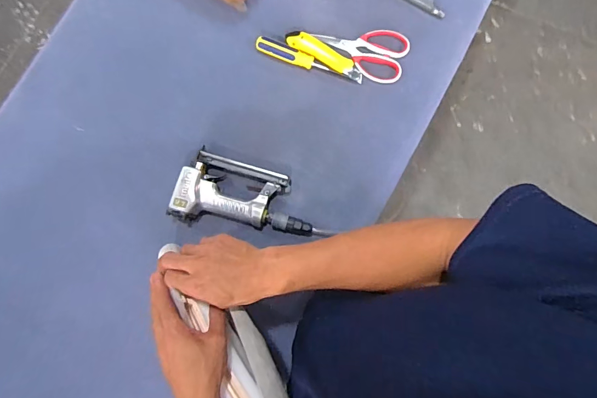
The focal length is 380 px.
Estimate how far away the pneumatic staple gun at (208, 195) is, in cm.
68.5
